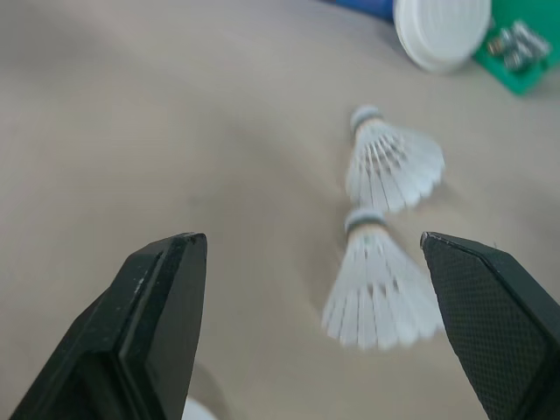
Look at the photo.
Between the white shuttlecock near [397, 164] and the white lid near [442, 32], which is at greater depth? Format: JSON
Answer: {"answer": "white lid"}
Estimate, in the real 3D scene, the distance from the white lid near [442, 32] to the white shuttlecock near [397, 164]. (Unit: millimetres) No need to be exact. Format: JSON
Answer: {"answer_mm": 174}
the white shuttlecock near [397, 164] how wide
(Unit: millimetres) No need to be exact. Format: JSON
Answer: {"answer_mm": 59}
